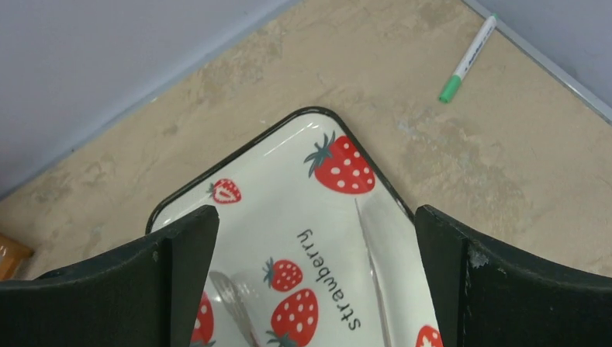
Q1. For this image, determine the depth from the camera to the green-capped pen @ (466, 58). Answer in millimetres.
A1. 365 millimetres

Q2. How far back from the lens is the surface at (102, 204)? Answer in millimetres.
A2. 452 millimetres

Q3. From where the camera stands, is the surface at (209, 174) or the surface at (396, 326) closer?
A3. the surface at (396, 326)

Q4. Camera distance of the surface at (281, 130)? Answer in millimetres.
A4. 402 millimetres

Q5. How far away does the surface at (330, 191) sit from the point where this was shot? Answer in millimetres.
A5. 360 millimetres

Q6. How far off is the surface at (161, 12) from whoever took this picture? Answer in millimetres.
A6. 430 millimetres

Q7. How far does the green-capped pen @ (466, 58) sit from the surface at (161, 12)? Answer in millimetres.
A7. 375 millimetres

